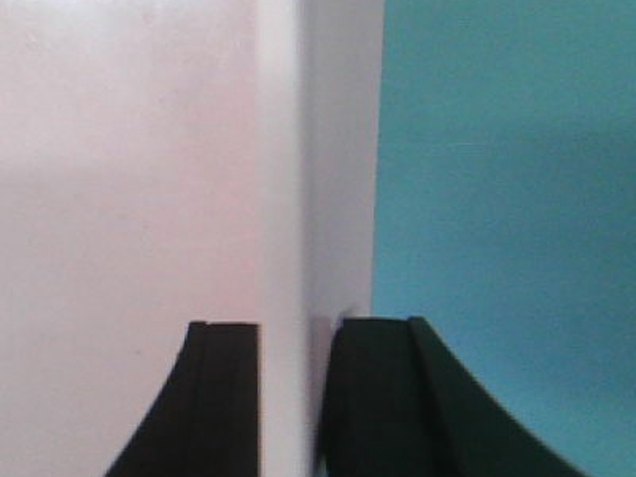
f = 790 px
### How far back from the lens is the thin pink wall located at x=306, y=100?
8.8 cm.

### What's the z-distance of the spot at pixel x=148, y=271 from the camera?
19.5 cm.

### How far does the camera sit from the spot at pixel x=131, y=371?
20.4 cm.

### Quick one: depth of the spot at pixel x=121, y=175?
18.9 cm.

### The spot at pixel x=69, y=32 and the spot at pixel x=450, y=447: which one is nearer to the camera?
The spot at pixel x=450, y=447.

